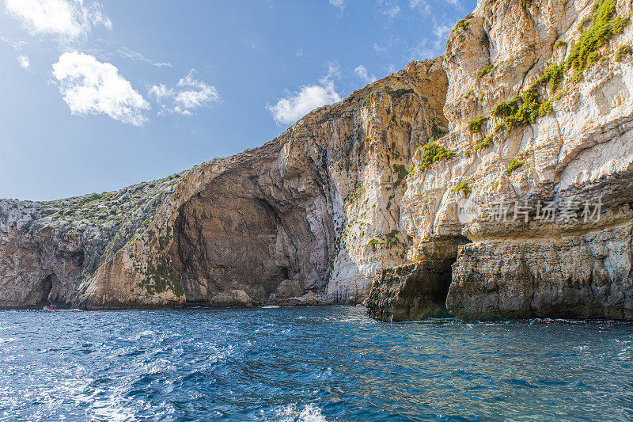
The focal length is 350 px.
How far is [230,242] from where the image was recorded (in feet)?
218

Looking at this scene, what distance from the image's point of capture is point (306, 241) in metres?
63.8

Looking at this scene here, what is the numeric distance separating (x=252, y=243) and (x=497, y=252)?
53.2m

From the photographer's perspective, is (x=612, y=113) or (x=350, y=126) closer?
(x=612, y=113)

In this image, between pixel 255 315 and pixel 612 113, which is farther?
pixel 255 315

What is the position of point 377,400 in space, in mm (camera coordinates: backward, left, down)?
(-8031, -1384, 4324)

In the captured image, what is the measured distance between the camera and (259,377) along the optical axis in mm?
10633

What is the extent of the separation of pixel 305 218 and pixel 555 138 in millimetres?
46838

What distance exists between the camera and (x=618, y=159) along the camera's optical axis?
642 inches

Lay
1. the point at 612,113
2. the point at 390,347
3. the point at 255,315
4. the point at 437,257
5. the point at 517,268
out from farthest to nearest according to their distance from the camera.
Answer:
the point at 255,315 > the point at 437,257 > the point at 517,268 > the point at 612,113 > the point at 390,347

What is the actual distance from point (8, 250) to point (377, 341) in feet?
249

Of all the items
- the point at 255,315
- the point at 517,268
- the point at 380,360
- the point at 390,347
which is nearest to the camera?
the point at 380,360

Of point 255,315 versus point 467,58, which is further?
point 255,315

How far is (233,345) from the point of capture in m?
16.4

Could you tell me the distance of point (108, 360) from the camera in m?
13.8

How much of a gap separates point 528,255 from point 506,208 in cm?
297

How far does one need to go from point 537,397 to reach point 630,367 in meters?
3.97

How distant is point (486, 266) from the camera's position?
67.8 ft

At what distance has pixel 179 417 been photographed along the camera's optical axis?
7707 millimetres

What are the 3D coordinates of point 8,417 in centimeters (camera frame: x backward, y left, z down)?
(-798, 701, 469)

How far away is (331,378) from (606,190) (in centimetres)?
1642

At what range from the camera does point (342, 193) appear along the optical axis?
54.7 meters

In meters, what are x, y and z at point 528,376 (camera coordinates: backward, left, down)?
(-8.96, -5.40, 4.22)
